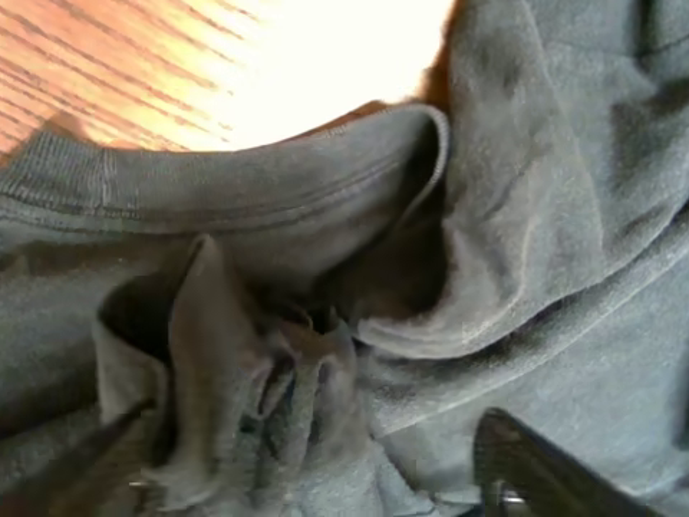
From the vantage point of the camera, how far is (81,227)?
0.127 metres

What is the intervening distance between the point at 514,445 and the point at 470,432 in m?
0.127

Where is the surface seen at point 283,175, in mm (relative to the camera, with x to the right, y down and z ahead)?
(-18, -24, 138)

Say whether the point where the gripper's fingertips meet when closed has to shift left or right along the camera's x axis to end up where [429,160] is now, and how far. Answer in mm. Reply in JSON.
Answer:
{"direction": "right", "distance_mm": 31}

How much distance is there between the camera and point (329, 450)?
0.119m

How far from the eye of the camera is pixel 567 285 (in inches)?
5.80

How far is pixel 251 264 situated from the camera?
0.142 metres

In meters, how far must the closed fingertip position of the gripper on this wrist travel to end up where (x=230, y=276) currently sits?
0.057

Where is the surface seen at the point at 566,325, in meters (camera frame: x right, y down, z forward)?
(0.074, 0.022, 0.157)

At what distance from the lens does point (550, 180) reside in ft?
0.448

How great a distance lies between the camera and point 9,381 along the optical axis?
140 mm

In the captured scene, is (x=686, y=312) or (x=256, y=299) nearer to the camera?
(x=256, y=299)

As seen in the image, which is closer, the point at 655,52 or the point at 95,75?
the point at 95,75

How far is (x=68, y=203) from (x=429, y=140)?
0.104 m

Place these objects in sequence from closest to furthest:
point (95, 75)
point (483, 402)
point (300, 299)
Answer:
point (95, 75)
point (300, 299)
point (483, 402)

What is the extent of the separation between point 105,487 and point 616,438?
9.17 inches

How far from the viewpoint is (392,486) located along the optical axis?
183 millimetres

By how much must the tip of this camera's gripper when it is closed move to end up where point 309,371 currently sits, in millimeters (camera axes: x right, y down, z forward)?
(-4, -6, 19)

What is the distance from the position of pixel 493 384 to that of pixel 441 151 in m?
0.079

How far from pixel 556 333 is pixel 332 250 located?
3.14 inches

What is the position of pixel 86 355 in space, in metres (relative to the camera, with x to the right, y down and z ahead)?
(-0.079, 0.030, 0.139)

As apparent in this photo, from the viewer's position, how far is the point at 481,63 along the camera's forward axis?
136 mm

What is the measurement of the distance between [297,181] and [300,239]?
0.058 feet

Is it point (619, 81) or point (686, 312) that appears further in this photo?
point (686, 312)

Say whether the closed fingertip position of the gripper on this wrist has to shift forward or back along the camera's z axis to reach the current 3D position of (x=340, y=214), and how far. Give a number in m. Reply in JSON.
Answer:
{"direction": "forward", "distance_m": 0.050}

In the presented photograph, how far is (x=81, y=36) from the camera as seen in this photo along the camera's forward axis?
0.389 feet

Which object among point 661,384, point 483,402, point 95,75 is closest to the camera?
point 95,75
